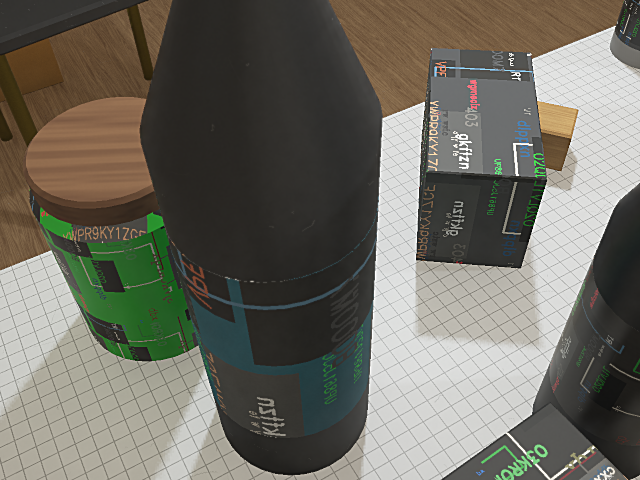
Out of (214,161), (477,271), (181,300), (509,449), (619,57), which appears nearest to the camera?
(214,161)

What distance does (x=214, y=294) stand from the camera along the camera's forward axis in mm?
235

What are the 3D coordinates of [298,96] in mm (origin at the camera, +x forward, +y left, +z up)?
(185, 6, 38)

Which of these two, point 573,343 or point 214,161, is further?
point 573,343

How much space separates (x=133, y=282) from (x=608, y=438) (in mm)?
219

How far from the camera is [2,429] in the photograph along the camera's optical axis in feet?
1.163

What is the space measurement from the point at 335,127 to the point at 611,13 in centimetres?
202.0

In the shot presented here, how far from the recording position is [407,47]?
73.43 inches

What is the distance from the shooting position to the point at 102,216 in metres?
0.292

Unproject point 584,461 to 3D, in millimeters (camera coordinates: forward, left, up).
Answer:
(254, -96, -80)

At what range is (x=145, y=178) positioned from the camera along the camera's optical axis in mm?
297

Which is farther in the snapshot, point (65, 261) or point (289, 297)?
point (65, 261)

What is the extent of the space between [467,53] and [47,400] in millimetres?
314

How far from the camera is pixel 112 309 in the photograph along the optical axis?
337 millimetres

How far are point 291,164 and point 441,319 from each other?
0.733ft

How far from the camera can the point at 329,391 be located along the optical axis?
0.933 ft

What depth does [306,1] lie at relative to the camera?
0.180 meters
